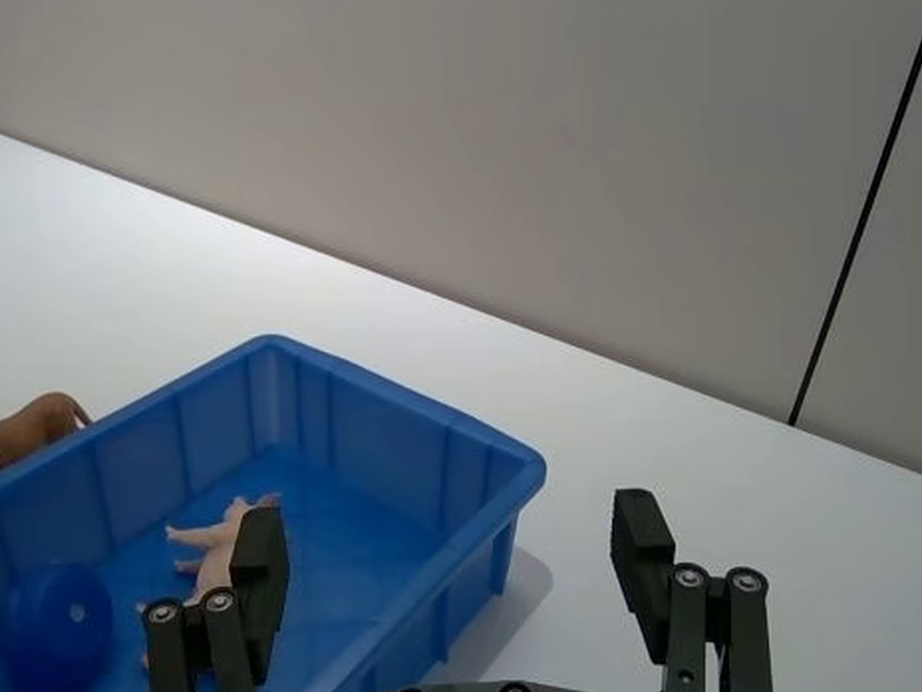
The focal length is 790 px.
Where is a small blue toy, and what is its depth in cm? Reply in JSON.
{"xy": [56, 617], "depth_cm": 30.7}
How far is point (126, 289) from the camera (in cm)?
61.6
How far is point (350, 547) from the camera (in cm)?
39.2
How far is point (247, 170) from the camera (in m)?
0.712
